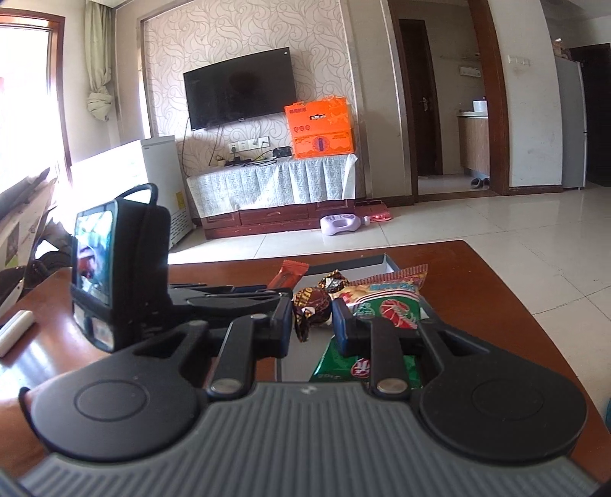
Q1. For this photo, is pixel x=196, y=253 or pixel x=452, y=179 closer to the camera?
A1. pixel x=196, y=253

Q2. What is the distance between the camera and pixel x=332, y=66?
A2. 2.00 m

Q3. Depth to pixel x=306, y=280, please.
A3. 0.43 m

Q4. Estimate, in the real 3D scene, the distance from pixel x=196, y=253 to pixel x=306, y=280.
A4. 1.71 m

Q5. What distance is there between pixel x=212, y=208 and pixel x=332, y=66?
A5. 1.49 m

